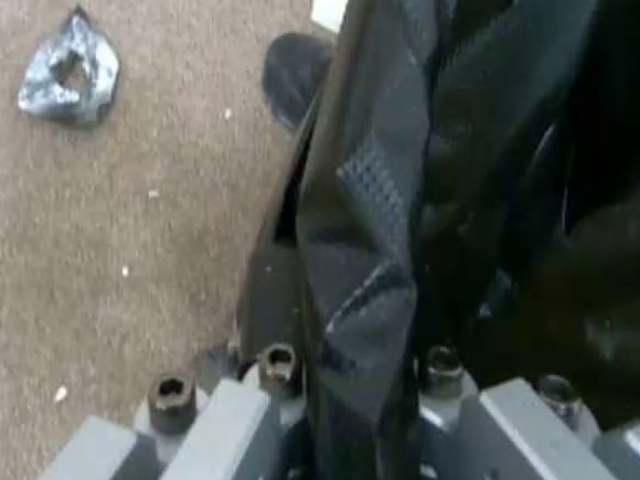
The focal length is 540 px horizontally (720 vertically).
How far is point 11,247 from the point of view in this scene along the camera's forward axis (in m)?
0.314

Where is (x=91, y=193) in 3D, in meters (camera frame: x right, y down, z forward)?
(-0.146, -0.022, 0.335)

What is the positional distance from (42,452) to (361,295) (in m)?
0.281

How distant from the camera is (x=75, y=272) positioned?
32.5cm

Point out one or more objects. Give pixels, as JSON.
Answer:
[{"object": "black film", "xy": [370, 284]}]

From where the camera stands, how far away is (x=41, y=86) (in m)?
0.327

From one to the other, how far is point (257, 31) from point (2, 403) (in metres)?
0.246

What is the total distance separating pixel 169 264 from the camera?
345mm

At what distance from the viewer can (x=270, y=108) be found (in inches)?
14.97

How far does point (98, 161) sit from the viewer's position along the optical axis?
339 millimetres

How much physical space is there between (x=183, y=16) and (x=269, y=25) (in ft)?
0.203

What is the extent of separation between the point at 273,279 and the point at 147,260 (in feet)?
0.783

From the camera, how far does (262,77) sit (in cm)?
37.8

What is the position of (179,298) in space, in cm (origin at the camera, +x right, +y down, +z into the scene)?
(-9.1, 2.8, 34.4)

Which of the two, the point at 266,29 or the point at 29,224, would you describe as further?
the point at 266,29

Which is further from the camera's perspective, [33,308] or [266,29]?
[266,29]

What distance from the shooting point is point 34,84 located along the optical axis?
327mm
